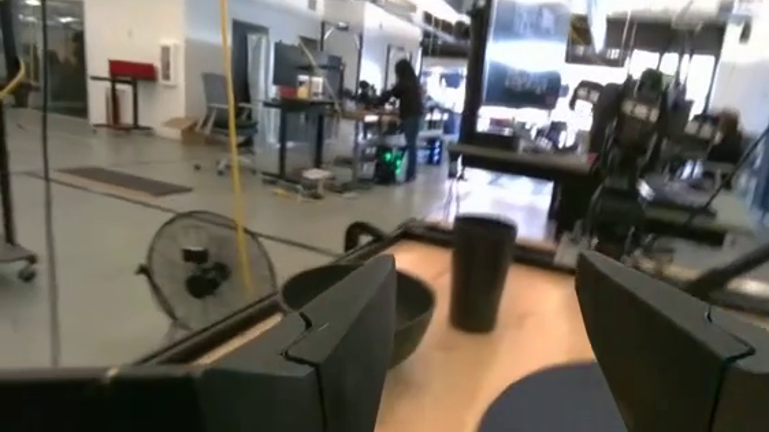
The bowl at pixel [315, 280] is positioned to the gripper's left.
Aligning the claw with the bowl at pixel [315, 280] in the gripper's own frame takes 0.146m left and 0.198m down.
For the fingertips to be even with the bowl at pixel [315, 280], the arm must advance 0.316m.
